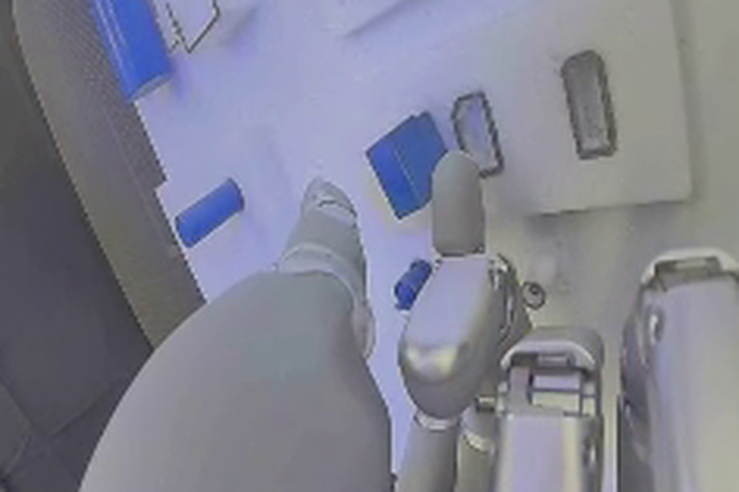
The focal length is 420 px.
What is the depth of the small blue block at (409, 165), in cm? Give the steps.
Actual span ≈ 2.2 cm
Edges: (381, 180), (442, 149)
Span in the image = √((442 − 381)² + (180 − 149)²) = 68 px
Distance from the camera = focal length × actual span ÷ span in the image = 420 × 2.2 ÷ 68 = 13.6 cm
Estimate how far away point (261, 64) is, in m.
0.18
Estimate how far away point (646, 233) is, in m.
0.12
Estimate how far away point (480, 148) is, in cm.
13.0
